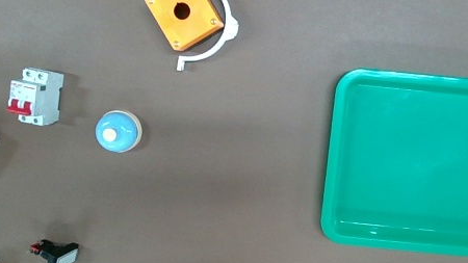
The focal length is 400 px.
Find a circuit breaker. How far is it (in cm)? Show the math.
Location: (34, 96)
Edges: (31, 124), (39, 69)
Size in the image = sqrt((39 - 31)^2 + (124 - 69)^2) = 56 px
Physical size: about 7.9 cm
Depth = focal length * physical size / size in the image = 400 * 7.9 / 56 = 56.4 cm
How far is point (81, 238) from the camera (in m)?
0.652
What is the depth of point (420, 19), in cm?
57.8
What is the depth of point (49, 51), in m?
0.602
